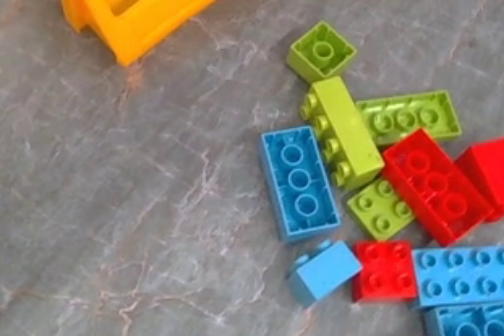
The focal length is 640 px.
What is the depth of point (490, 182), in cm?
37.3
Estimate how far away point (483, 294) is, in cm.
35.4
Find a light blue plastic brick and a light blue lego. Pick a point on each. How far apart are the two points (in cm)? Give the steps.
Light blue plastic brick: at (295, 172), depth ≈ 37.6 cm
Light blue lego: at (333, 265), depth ≈ 34.5 cm
Gap across the image ≈ 5.0 cm
Depth gap = 37.6 − 34.5 = 3.1 cm
Total distance = √(gap across the image² + depth gap²) = √(5.0² + 3.1²) = 5.9 cm
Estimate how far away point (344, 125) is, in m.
0.382
